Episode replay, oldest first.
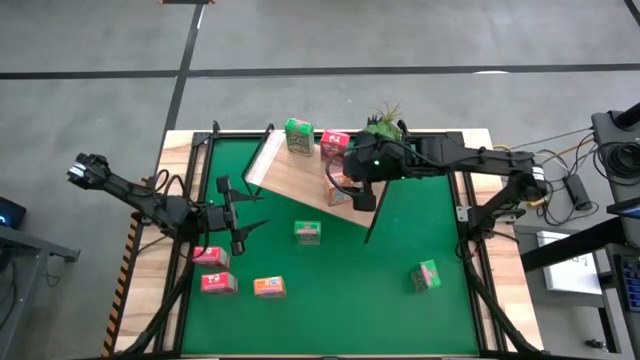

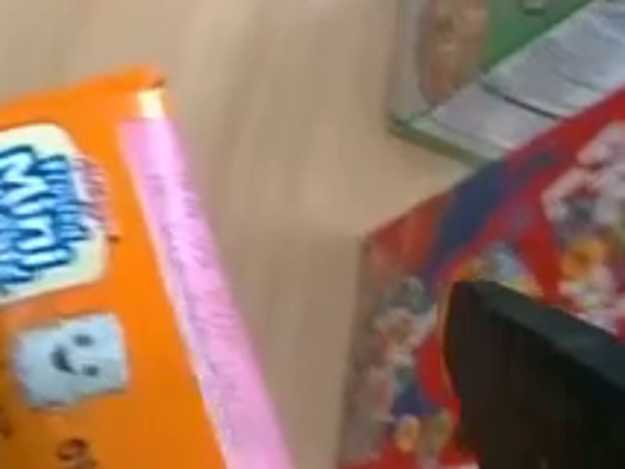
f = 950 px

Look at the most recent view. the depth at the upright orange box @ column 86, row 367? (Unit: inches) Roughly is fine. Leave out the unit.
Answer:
4
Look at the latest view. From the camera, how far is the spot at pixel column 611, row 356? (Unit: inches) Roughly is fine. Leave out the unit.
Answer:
4
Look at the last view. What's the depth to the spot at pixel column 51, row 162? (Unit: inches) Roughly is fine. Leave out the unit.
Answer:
5
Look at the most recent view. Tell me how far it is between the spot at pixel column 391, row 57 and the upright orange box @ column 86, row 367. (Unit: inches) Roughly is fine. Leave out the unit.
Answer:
9
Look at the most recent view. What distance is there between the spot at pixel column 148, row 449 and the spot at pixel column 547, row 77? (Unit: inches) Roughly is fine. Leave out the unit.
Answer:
7
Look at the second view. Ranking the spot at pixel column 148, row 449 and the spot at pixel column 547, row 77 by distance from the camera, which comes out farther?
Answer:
spot at pixel column 547, row 77
